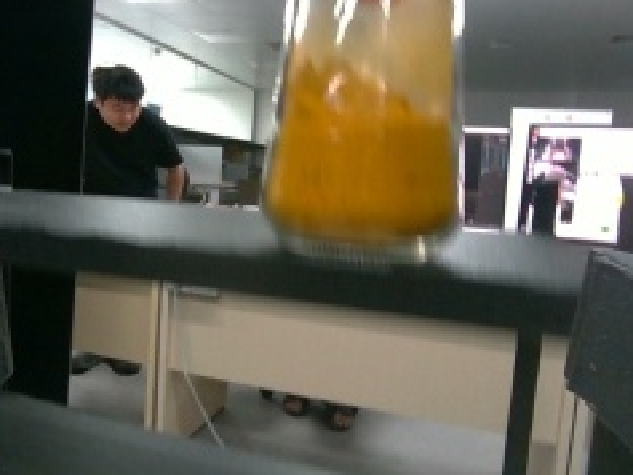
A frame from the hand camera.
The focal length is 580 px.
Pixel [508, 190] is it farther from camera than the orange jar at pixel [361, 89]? yes
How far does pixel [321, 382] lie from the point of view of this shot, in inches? roughly 65.4 inches
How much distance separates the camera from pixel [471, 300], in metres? roughly 0.197 metres
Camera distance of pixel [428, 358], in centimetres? roughly 162.2 centimetres
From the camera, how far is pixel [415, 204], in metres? roughly 0.218 metres
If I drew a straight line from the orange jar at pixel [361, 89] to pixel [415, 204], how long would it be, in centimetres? roughly 4.6 centimetres
